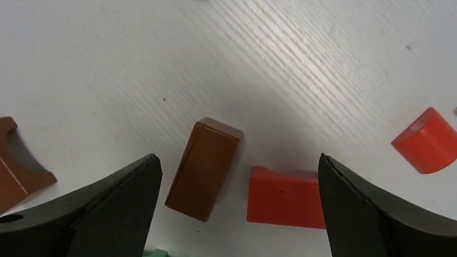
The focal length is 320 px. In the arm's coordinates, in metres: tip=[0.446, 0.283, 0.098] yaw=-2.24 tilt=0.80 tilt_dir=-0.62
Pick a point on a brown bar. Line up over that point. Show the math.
Brown bar: at (213, 144)
Spot straight below the gripper: (248, 140)
Gap right in the image ~ -0.020 m
Gap up in the image ~ 0.002 m
Image right, in the arm's axes = (cos(yaw), sin(yaw)) = (cos(-2.24), sin(-2.24)) = (-0.620, -0.784)
Image up, in the arm's axes = (-sin(yaw), cos(yaw)) = (0.784, -0.620)
Move = gap right * image right + gap up * image up = -0.020 * (-0.620, -0.784) + 0.002 * (0.784, -0.620) = (0.014, 0.014) m
Target = tip + move = (0.446, 0.283) + (0.014, 0.014) = (0.460, 0.297) m
Distance to move = sqrt(0.014**2 + 0.014**2) = 0.01980 m
Lined up before moving (within 0.02 m)? 0.01980 < 0.02, so yes
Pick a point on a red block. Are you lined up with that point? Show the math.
Red block: at (282, 199)
Spot straight below the gripper: (248, 140)
Gap right in the image ~ 0.022 m
Gap up in the image ~ -0.033 m
Image right, in the arm's axes = (cos(yaw), sin(yaw)) = (cos(-2.24), sin(-2.24)) = (-0.620, -0.784)
Image up, in the arm's axes = (-sin(yaw), cos(yaw)) = (0.784, -0.620)
Move = gap right * image right + gap up * image up = 0.022 * (-0.620, -0.784) + (-0.033) * (0.784, -0.620) = (-0.040, 0.003) m
Target = tip + move = (0.446, 0.283) + (-0.040, 0.003) = (0.406, 0.286) m
Distance to move = sqrt((-0.040)**2 + 0.003**2) = 0.040 m
Lined up (within 0.02 m)? 0.040 >= 0.02, so no
